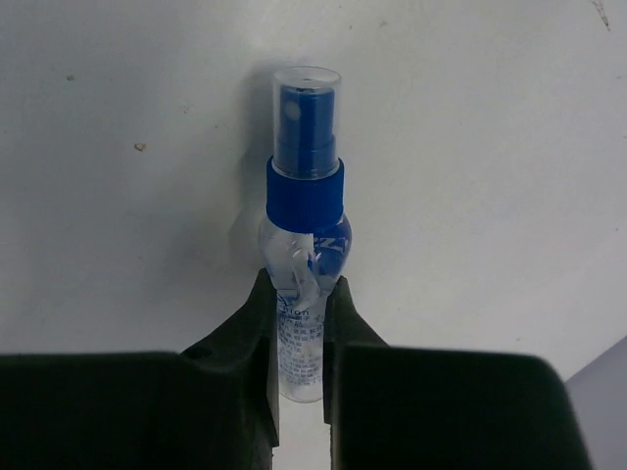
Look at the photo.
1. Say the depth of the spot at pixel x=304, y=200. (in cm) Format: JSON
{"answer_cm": 11}
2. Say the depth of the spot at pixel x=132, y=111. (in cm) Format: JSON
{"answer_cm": 10}
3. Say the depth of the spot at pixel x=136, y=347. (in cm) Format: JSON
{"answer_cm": 15}
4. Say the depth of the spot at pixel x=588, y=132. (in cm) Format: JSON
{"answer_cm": 17}
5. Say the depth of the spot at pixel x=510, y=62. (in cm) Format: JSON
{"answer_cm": 13}
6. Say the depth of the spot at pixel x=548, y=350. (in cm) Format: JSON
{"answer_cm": 31}
